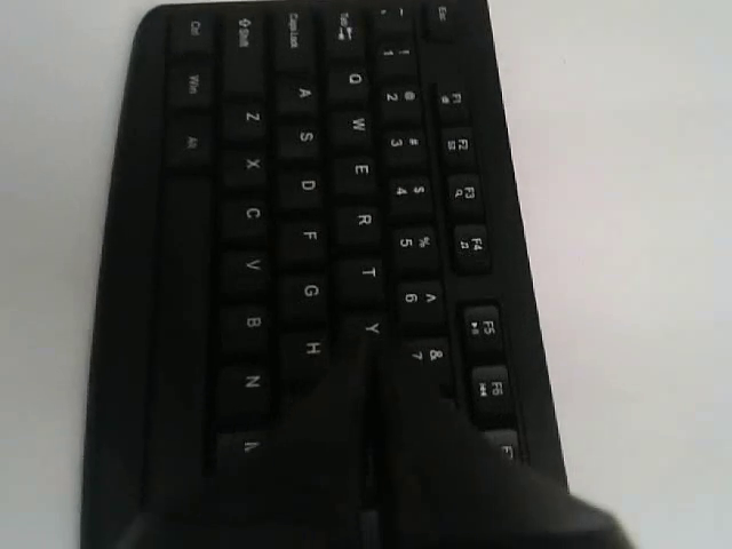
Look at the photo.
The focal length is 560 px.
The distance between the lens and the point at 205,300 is 18.1 centimetres.
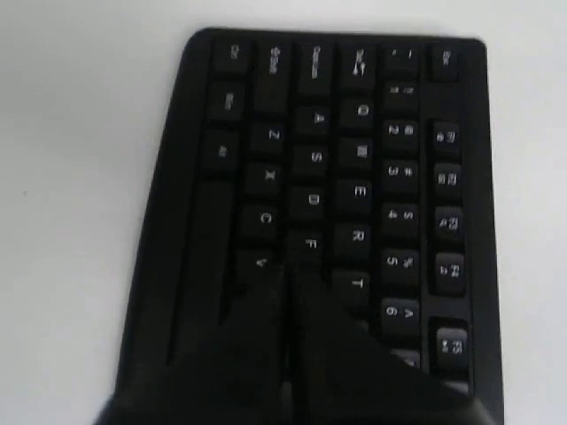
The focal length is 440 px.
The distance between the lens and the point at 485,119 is 18.9 centimetres.
